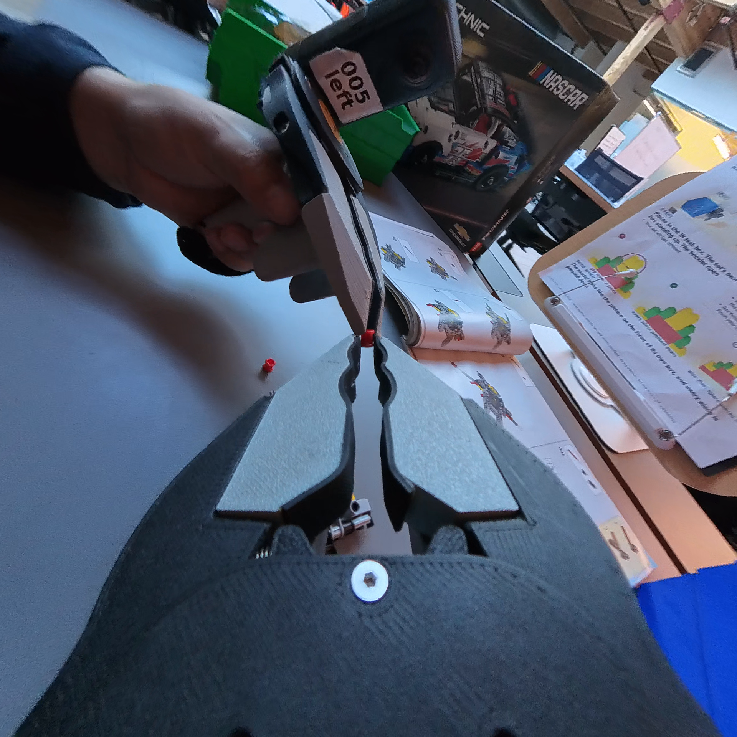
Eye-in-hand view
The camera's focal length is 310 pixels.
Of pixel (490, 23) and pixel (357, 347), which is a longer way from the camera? pixel (490, 23)
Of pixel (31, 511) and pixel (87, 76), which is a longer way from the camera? pixel (87, 76)
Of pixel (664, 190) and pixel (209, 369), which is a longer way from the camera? pixel (664, 190)
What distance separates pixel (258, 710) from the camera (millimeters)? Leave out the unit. 38
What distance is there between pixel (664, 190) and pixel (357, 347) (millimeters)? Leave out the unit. 507
